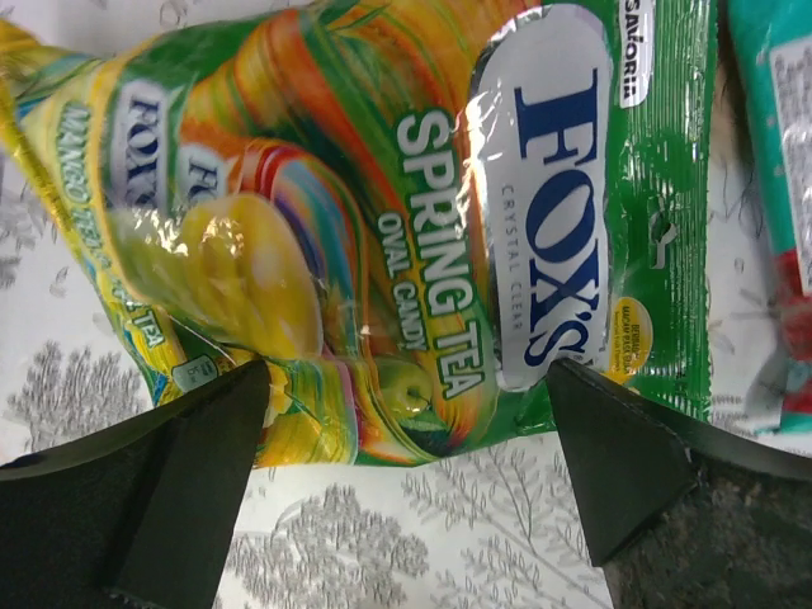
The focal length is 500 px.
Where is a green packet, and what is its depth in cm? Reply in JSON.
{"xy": [404, 202], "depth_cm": 10.5}
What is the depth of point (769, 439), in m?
0.156
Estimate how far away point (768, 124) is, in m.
0.120
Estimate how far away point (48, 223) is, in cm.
15.1
